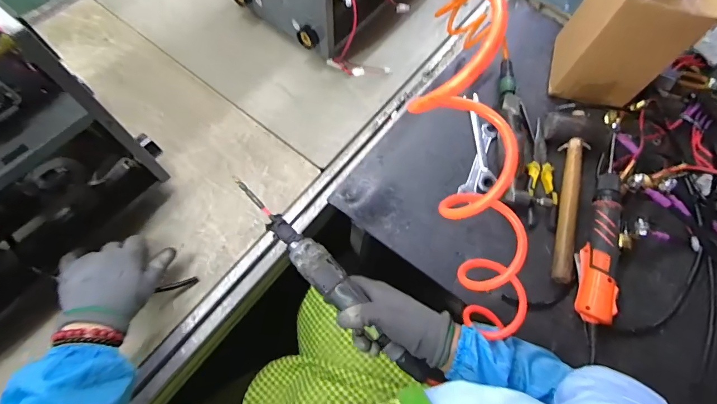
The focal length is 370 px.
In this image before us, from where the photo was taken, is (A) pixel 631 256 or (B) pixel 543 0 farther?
(B) pixel 543 0

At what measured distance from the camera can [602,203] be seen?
1.803 feet

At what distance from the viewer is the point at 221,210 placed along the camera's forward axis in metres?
0.594

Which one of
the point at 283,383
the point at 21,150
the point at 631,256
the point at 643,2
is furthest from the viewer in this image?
the point at 283,383

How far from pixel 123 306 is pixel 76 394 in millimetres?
100

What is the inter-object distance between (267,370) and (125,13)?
74.3 cm

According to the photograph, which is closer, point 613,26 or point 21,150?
point 21,150

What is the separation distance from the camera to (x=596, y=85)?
621 mm

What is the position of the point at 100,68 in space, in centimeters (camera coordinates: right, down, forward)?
(-46.4, -23.9, 67.9)

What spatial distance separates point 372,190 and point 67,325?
417mm

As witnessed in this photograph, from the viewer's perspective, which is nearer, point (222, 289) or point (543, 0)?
point (222, 289)

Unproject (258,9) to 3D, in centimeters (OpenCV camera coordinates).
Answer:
(-19.0, -37.0, 71.2)

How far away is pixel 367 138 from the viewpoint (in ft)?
2.149

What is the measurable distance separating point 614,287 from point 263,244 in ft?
1.672

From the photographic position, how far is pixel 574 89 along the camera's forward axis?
0.638 metres

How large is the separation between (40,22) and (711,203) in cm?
122.9

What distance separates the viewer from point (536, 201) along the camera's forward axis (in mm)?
581

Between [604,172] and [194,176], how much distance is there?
0.678m

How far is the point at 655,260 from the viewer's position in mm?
562

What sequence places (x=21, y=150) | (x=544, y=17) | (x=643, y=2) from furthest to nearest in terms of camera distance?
(x=544, y=17) > (x=643, y=2) > (x=21, y=150)

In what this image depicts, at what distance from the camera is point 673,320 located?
53.3cm

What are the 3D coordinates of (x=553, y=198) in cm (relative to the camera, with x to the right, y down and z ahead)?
(31.9, -0.5, 59.1)

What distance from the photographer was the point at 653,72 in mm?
572
